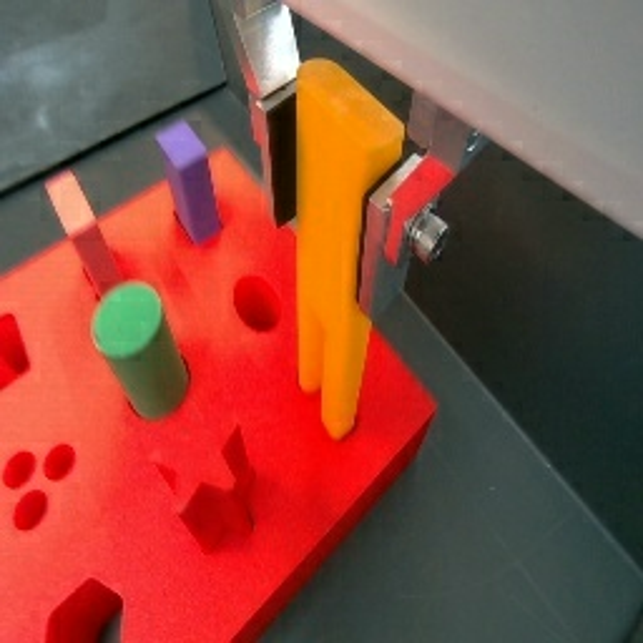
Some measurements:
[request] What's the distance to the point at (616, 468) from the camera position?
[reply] I'd say 22.5 centimeters.
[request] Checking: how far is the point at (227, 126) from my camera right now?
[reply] Approximately 41.7 centimeters.
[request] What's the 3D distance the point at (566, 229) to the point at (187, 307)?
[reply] It comes to 22.7 centimeters.
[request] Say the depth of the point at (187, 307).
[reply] Roughly 24.9 centimeters.
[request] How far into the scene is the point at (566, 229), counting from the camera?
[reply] 21.9 centimeters, roughly.
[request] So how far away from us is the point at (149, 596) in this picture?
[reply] 17.7 centimeters, roughly.
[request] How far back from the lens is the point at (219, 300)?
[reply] Roughly 25.2 centimeters.
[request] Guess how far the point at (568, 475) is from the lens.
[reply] Looks like 24.8 centimeters.
